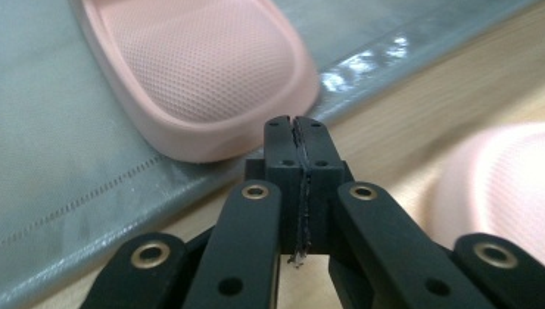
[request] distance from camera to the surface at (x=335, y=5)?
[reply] 0.194 m
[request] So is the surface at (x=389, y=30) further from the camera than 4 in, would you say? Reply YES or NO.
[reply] YES
